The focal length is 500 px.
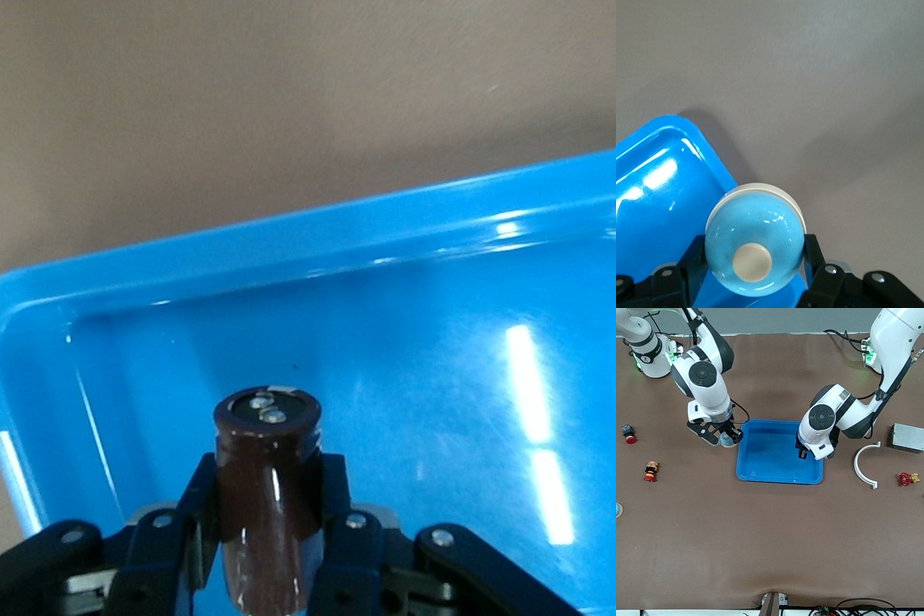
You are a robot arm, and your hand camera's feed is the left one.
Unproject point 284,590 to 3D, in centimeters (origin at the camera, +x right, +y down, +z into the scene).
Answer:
(-0.6, 7.6, 13.1)

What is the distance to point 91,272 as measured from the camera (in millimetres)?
164

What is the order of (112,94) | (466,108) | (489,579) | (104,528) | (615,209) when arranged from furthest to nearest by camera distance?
(104,528) > (112,94) > (466,108) > (615,209) > (489,579)

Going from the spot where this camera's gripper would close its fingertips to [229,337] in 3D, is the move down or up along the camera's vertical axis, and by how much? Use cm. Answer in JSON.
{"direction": "up", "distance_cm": 5.3}

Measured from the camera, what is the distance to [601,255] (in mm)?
162

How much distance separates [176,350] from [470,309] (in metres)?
0.11

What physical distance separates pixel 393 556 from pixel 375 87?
0.14 metres

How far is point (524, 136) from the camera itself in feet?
0.53

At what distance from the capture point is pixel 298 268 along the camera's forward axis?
165 mm

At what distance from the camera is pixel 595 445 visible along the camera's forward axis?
0.579 ft

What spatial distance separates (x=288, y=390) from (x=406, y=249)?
0.190ft

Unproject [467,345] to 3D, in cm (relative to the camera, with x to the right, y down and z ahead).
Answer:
(5.7, 1.3, 17.6)

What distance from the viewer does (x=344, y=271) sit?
17.7 centimetres

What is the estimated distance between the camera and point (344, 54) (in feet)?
0.54

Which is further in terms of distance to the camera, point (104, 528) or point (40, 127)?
point (104, 528)

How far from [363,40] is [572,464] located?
0.17 meters

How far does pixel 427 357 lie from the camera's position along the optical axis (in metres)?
0.18

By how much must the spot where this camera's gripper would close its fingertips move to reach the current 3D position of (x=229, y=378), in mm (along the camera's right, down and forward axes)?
(-19, -36, 33)

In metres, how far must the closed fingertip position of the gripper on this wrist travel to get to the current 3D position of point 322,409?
0.04

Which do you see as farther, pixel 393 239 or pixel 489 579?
pixel 393 239

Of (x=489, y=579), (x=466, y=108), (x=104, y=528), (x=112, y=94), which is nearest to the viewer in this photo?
(x=489, y=579)

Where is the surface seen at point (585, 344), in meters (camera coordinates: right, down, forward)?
(0.095, 0.012, 0.169)

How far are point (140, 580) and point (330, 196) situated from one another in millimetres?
130

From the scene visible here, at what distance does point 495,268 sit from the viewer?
16.9cm

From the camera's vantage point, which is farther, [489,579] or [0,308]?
[0,308]

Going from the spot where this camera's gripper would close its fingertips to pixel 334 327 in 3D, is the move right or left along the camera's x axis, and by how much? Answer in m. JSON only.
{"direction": "right", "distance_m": 0.022}

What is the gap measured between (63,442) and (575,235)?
0.21m
